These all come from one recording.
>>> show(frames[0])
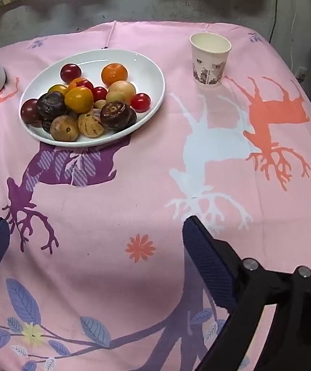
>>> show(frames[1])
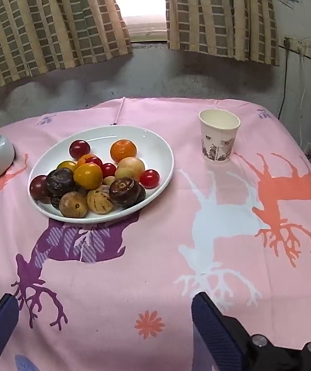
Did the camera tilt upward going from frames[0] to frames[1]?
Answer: yes
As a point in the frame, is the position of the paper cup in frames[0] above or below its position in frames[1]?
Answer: above
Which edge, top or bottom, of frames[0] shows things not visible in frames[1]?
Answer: bottom
